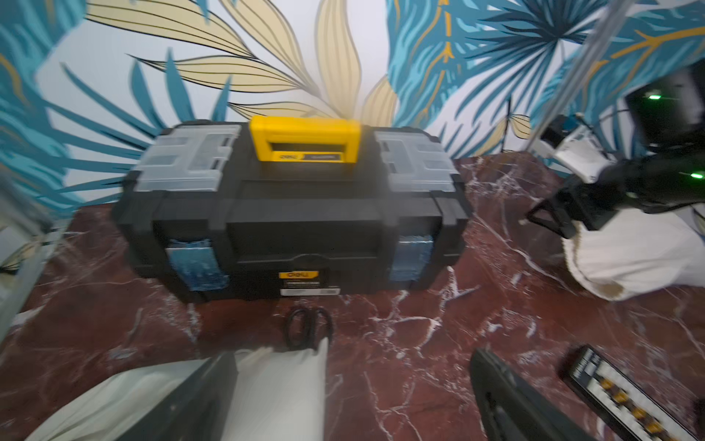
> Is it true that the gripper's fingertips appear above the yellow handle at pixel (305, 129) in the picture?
No
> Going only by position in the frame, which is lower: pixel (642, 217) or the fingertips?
The fingertips
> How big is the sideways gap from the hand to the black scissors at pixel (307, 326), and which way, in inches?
Left: 2.6 inches
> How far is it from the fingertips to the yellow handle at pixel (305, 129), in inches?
9.3 inches
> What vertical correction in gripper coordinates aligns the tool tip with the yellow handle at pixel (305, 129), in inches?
Up: 1.9 inches
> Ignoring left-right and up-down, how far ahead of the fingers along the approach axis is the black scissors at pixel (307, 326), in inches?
7.5 inches
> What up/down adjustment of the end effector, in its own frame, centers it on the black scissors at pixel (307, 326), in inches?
Down: 7.9 inches
